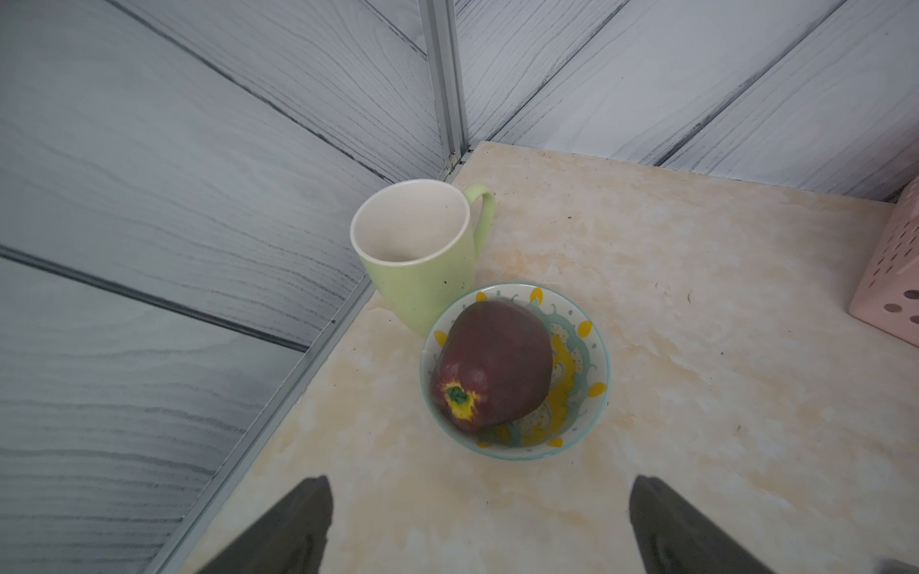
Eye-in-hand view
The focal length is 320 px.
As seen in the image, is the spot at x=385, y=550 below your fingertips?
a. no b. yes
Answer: b
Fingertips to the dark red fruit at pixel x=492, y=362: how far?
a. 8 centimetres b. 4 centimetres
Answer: a
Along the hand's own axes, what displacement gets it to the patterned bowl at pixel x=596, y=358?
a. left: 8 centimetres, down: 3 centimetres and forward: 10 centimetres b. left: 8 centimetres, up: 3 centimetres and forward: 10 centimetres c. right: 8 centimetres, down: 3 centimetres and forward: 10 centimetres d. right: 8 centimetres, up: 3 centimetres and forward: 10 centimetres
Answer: c
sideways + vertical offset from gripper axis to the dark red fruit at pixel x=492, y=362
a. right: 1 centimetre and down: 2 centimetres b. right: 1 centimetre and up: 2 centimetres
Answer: a
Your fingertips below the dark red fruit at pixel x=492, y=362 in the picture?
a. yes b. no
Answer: a
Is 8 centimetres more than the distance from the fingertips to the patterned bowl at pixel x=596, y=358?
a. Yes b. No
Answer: b
